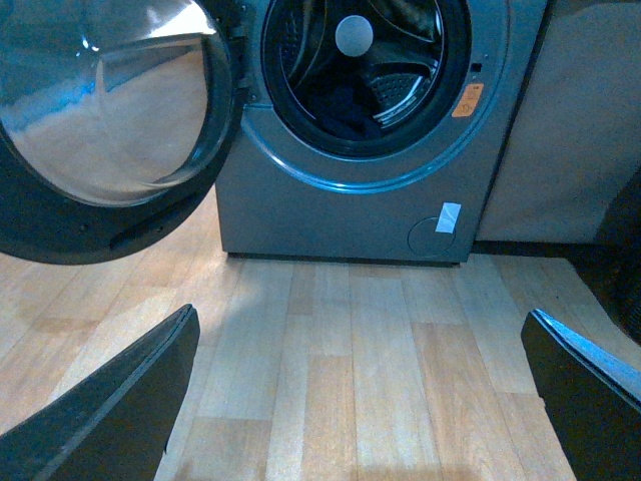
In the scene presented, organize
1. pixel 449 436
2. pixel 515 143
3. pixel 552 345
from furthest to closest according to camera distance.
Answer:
pixel 515 143
pixel 449 436
pixel 552 345

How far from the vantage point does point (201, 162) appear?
0.710 metres

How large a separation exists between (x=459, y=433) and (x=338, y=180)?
55.2cm

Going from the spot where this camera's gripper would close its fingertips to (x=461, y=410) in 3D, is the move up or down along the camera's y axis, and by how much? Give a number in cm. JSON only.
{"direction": "down", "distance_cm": 27.2}

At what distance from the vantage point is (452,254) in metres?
1.010

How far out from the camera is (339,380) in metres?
0.746

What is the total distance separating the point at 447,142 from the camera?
0.844m

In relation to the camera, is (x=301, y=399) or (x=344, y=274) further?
(x=344, y=274)

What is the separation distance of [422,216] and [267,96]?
1.444 feet

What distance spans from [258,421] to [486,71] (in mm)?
759

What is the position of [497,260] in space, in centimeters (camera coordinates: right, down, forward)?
(49.3, 3.9, 110.7)

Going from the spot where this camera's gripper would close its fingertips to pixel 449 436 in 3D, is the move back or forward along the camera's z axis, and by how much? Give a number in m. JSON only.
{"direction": "forward", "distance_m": 0.558}

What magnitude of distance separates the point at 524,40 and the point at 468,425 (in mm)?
694

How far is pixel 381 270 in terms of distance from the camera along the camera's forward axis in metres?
1.039

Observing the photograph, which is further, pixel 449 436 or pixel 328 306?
pixel 328 306

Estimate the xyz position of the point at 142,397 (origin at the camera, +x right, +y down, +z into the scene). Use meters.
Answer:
(-0.034, 0.029, 0.076)

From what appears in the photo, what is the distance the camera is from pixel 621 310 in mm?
944

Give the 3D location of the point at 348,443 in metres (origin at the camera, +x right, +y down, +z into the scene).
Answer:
(0.046, 0.318, 0.642)

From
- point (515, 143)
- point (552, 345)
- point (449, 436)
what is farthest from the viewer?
point (515, 143)

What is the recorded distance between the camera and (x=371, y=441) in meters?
0.647

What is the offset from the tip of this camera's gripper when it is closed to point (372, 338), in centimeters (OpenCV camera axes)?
(10.0, 17.5, 73.8)

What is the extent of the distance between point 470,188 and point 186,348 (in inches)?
35.30

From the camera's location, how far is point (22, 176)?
1.301 feet

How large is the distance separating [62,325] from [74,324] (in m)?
0.023

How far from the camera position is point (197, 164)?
70.3cm

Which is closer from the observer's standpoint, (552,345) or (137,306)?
(552,345)

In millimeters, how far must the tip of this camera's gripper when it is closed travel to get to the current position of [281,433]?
624
